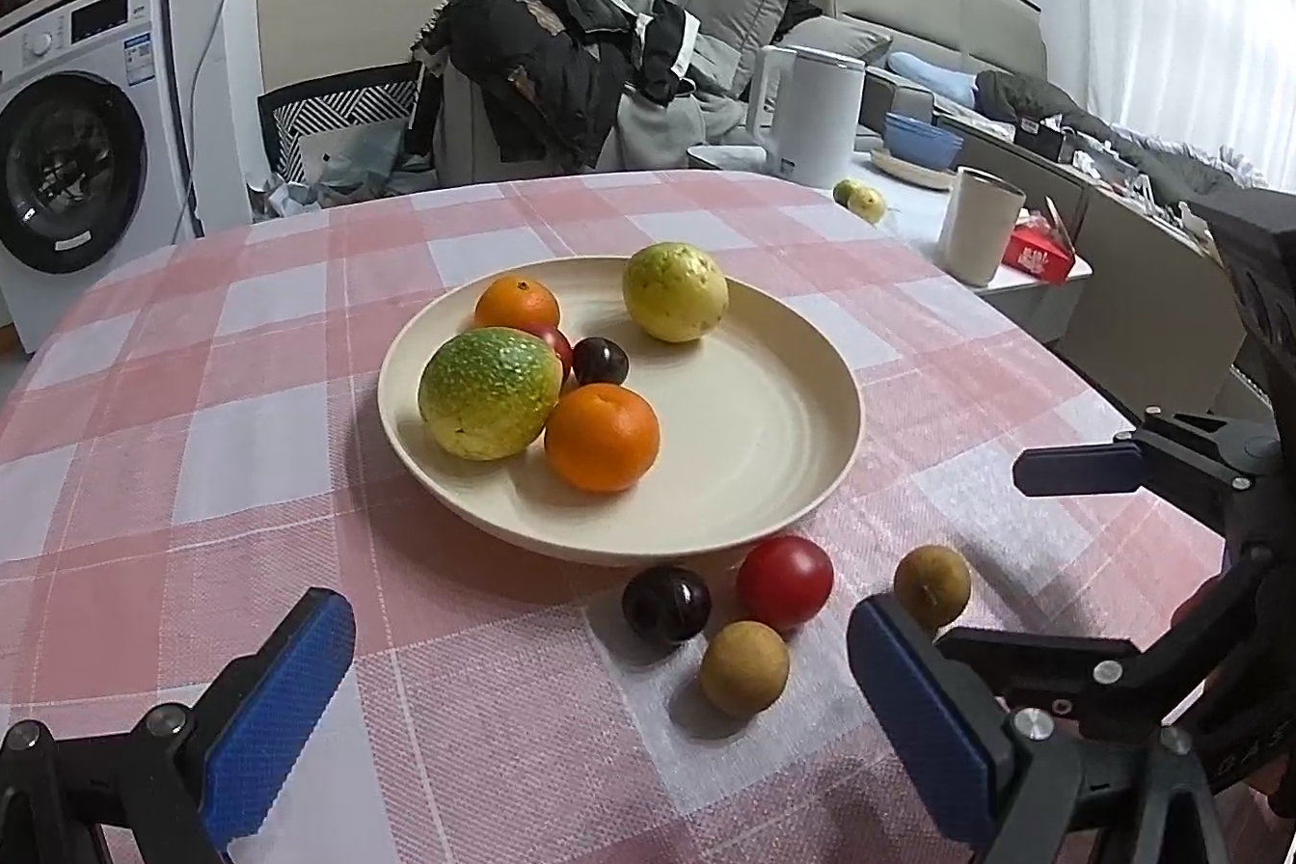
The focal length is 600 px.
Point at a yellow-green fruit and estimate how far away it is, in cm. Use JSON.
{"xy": [672, 285], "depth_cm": 32.0}
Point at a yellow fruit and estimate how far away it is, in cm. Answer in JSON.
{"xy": [742, 677], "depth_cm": 17.2}
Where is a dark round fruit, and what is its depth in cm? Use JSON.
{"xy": [666, 603], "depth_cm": 19.2}
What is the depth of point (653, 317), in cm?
33.0
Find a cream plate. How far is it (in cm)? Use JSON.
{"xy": [758, 407], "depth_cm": 30.9}
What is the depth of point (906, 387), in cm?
33.9
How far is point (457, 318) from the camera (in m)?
0.331
